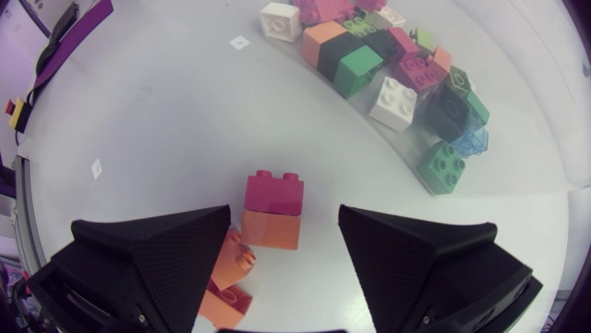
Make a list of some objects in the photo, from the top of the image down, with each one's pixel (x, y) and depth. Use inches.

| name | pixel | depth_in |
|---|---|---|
| white toy brick | [281, 21] | 6.0 |
| orange toy brick | [313, 37] | 5.3 |
| green toy brick | [441, 167] | 4.5 |
| magenta toy brick | [264, 192] | 4.5 |
| orange toy brick | [259, 228] | 4.3 |
| orange toy brick | [235, 260] | 4.1 |
| orange toy brick | [226, 308] | 3.7 |

